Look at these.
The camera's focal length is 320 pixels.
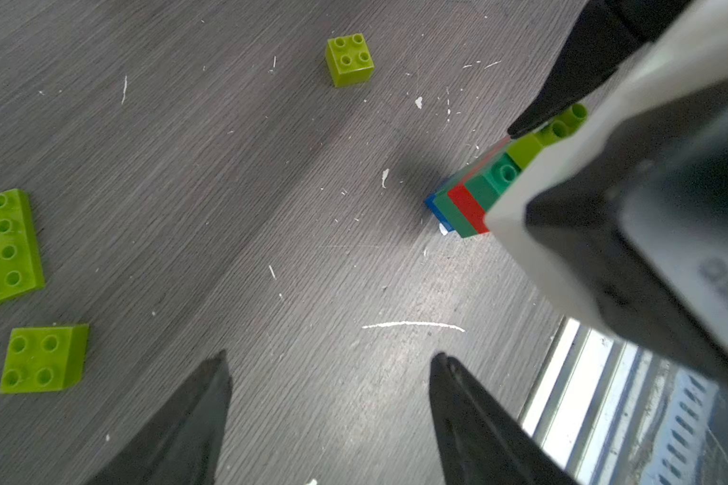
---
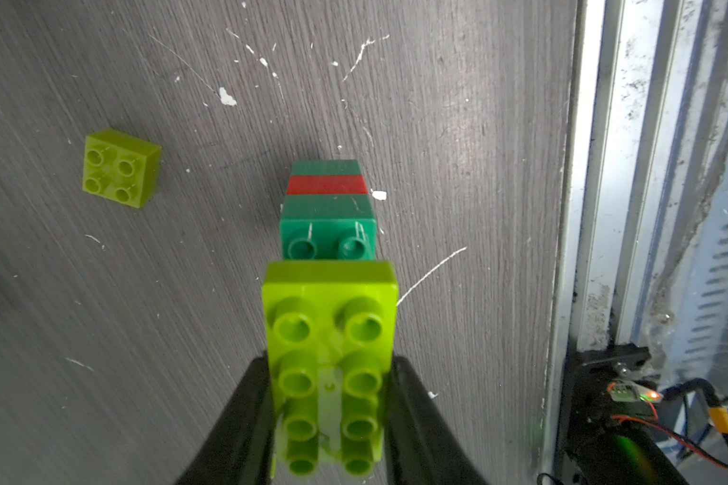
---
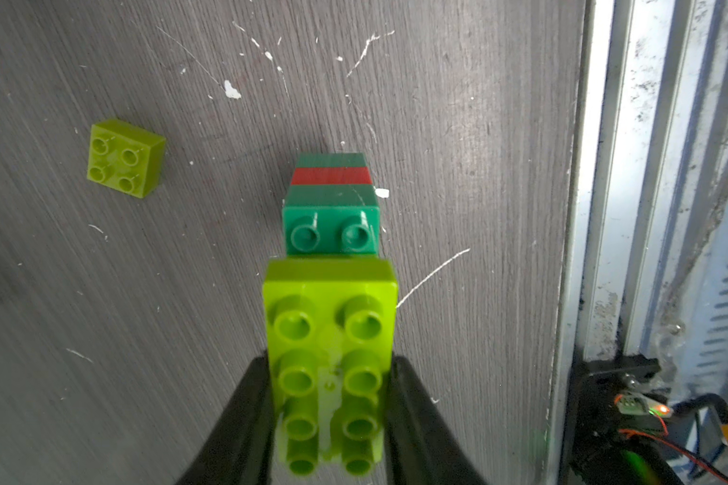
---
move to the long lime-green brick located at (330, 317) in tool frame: right by 2 millimeters, then up by 31 millimeters, then back by 7 millimeters
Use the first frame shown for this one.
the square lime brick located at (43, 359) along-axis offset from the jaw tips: 59 millimeters
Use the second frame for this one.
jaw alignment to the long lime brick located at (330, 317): right by 2 millimeters, then up by 32 millimeters
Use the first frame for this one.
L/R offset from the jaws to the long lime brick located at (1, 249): left by 197 millimeters
